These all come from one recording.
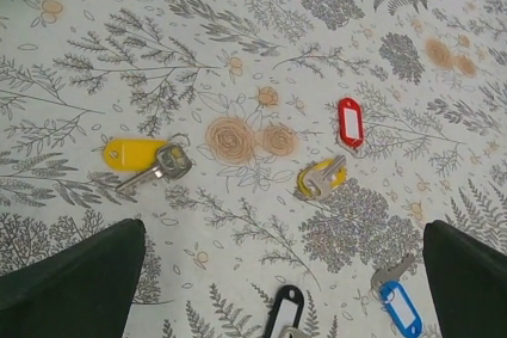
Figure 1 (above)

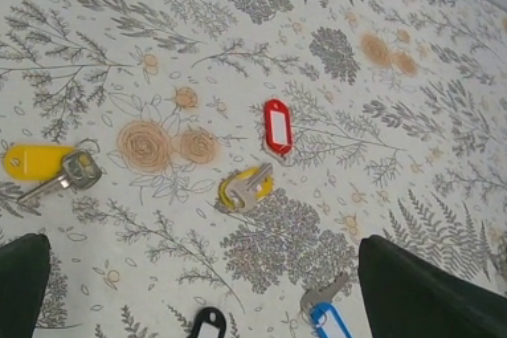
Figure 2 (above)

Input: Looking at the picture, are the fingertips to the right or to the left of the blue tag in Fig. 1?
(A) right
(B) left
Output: (B)
